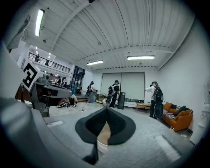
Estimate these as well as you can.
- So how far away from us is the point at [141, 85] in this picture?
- approximately 321.6cm
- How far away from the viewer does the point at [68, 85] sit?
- approximately 702.5cm
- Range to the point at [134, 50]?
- approximately 170.7cm
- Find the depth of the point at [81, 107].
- approximately 231.7cm
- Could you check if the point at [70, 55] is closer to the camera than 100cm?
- no
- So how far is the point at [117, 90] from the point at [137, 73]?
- approximately 246.2cm
